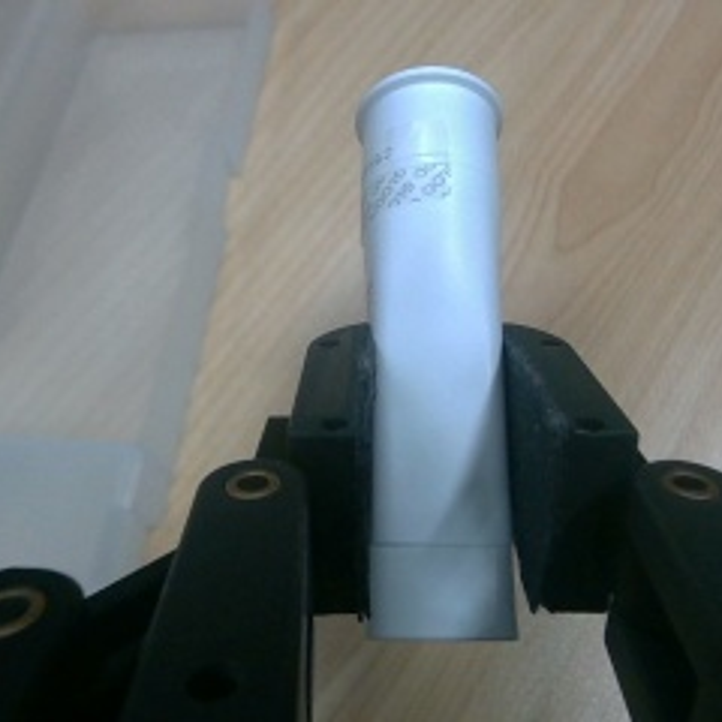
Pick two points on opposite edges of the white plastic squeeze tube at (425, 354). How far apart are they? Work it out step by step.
Real size ≈ 2.0 cm
Opposite edges: (375, 356), (502, 352)
Size in pixels = √((502 - 375)² + (356 - 352)²) = 127 px
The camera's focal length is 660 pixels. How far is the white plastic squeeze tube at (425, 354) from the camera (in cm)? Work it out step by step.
Depth = focal length · real size / size in pixels = 660 · 2.0 / 127 = 10.4 cm
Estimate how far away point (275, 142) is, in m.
0.206
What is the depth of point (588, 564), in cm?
8.0
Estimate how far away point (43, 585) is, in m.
0.062
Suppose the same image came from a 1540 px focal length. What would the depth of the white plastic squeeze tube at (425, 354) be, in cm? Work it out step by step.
Depth = focal length · real size / size in pixels = 1540 · 2.0 / 127 = 24.3 cm
